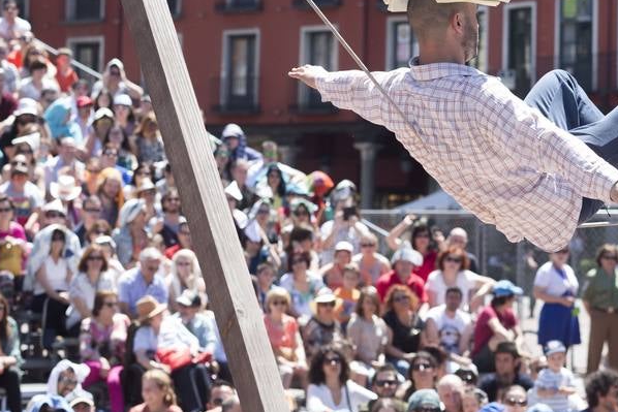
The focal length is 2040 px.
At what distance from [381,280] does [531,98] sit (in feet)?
30.5

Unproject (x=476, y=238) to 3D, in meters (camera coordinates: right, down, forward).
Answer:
(1.85, 0.35, 22.49)

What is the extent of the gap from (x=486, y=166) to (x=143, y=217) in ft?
30.7

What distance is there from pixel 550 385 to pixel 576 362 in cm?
564

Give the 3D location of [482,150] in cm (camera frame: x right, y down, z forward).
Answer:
(49, -16, 577)

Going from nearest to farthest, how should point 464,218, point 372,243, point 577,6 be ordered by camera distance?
point 372,243
point 464,218
point 577,6

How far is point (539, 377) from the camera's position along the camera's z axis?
13.5 metres

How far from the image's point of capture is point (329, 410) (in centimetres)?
1259

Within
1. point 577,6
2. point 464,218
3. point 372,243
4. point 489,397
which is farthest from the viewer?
point 577,6

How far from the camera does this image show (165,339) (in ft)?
42.2

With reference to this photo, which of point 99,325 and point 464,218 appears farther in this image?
point 464,218

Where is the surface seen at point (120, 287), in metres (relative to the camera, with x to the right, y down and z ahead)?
(-1.26, 0.54, 13.64)

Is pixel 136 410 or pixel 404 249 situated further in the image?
pixel 404 249

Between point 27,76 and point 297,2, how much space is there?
2615 centimetres

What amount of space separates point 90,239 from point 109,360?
6.04ft

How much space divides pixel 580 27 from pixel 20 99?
25.4 meters

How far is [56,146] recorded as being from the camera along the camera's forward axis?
16.7 m

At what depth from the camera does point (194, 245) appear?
5406 mm

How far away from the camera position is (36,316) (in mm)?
14113

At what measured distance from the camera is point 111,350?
42.9 ft

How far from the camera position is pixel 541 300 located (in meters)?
16.3

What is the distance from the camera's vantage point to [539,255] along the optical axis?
23.4 m

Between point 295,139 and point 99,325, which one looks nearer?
point 99,325
